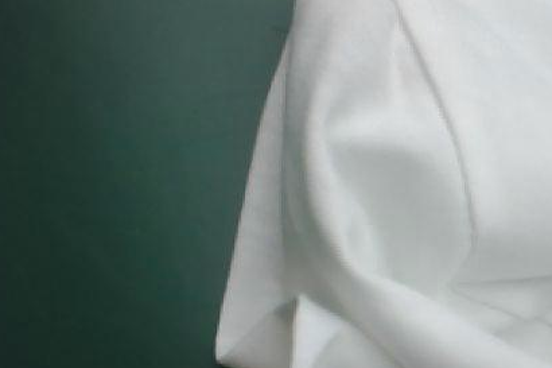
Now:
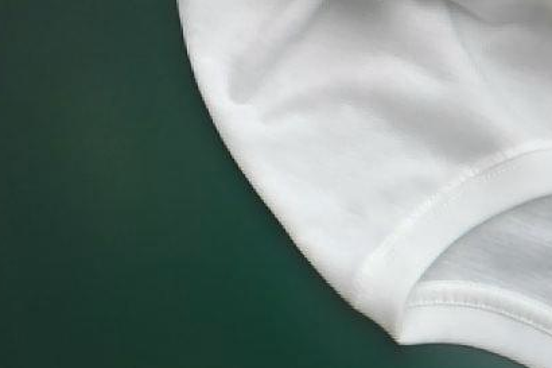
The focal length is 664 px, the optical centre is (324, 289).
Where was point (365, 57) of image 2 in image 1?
out of view
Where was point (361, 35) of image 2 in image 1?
out of view
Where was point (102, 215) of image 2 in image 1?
out of view
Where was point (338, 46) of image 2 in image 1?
out of view
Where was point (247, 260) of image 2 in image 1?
out of view
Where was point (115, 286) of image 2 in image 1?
out of view
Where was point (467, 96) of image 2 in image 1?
out of view
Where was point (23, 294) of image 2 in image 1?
out of view
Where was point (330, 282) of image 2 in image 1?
out of view
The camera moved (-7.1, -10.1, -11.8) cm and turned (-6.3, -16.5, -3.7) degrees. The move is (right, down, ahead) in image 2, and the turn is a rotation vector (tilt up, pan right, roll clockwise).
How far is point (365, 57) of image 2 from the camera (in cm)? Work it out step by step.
In image 1: out of view, so can't triangulate
Depth ≈ 30.4 cm
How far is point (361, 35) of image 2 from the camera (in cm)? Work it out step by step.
In image 1: out of view, so can't triangulate
Depth ≈ 30.6 cm
